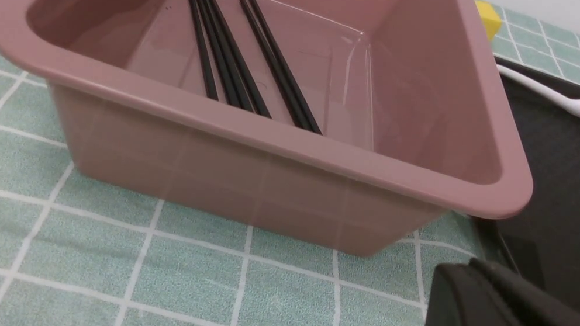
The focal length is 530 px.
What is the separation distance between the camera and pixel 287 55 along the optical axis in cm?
39.3

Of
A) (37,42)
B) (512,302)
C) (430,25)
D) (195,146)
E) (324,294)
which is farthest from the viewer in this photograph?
(430,25)

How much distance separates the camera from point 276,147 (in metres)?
0.19

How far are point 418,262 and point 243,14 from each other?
0.23 metres

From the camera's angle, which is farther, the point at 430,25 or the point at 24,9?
the point at 430,25

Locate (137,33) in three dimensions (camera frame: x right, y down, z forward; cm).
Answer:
(-9.9, -8.4, 33.9)

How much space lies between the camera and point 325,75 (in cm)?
39.2

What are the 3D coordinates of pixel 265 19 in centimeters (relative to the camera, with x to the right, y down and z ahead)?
(-1.9, -11.3, 41.7)

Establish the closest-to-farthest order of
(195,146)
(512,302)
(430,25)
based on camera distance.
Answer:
1. (512,302)
2. (195,146)
3. (430,25)

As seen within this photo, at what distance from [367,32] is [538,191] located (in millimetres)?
185

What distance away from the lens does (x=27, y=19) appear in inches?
7.56

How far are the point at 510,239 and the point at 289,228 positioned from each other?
5.55 inches

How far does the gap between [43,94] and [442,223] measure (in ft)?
0.79

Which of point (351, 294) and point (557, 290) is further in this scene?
point (557, 290)

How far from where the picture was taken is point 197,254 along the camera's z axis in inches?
9.73

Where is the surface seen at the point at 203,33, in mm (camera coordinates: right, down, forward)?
(-62, -93, 376)

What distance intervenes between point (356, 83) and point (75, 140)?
8.96 inches

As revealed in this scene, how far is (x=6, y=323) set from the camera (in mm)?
198

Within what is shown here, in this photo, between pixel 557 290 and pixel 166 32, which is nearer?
pixel 557 290

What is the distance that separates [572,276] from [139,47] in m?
0.30

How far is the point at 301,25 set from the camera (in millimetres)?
429

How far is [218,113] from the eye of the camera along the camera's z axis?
0.19 meters

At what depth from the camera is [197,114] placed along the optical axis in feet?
0.61
